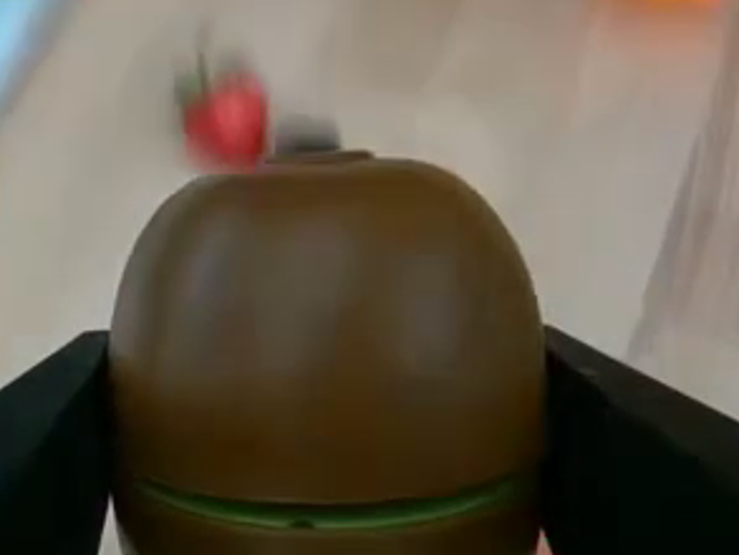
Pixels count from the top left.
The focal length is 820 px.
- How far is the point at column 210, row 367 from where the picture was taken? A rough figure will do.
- 8 cm
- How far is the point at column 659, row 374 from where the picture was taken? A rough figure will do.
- 29 cm
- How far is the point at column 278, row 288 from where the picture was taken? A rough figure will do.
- 8 cm
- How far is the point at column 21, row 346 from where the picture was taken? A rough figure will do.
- 27 cm
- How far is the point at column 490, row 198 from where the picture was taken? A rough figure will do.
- 30 cm
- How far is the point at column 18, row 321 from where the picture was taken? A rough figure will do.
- 27 cm
